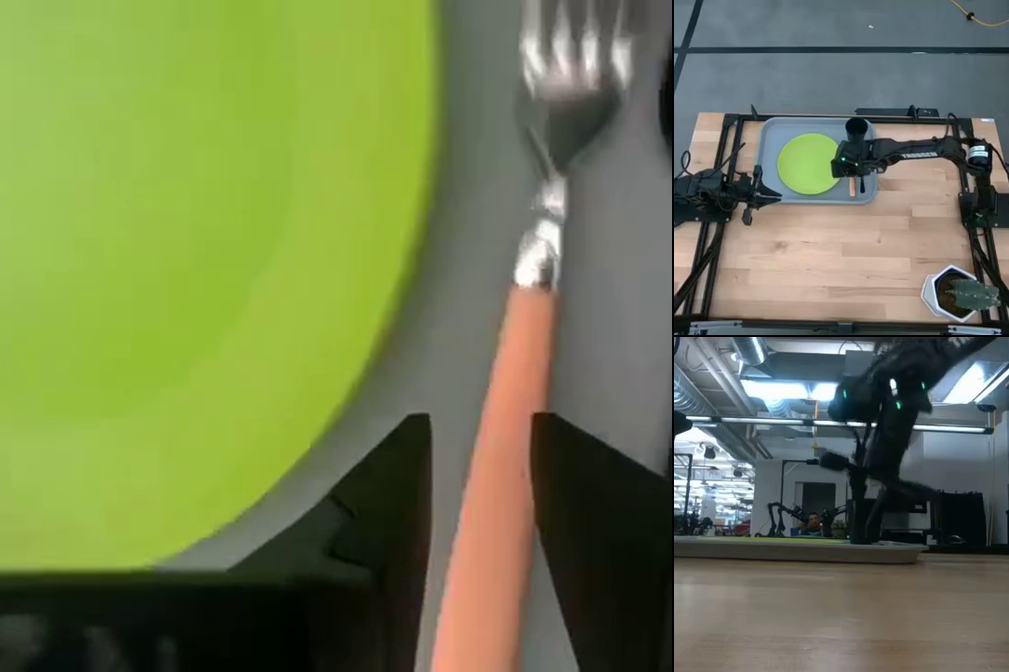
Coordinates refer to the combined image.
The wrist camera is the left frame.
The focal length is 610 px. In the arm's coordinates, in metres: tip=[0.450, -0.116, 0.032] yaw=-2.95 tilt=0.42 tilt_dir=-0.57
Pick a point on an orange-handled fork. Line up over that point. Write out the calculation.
Orange-handled fork: at (551, 113)
Spot straight below the gripper: (498, 424)
Gap right in the image ≈ 0.007 m
Gap up in the image ≈ 0.065 m
Image right, in the arm's axes = (cos(yaw), sin(yaw)) = (cos(-2.95), sin(-2.95)) = (-0.982, -0.190)
Image up, in the arm's axes = (-sin(yaw), cos(yaw)) = (0.190, -0.982)
Move = gap right × image right + gap up × image up = 0.007 × (-0.982, -0.190) + 0.065 × (0.190, -0.982) = (0.005, -0.065) m
Goal = tip + move = (0.450, -0.116) + (0.005, -0.065) = (0.455, -0.181) m
Length of the move = √(0.005² + (-0.065)²) = 0.065 m
Already lined up (within 0.02 m)? 0.065 ≥ 0.02, so no
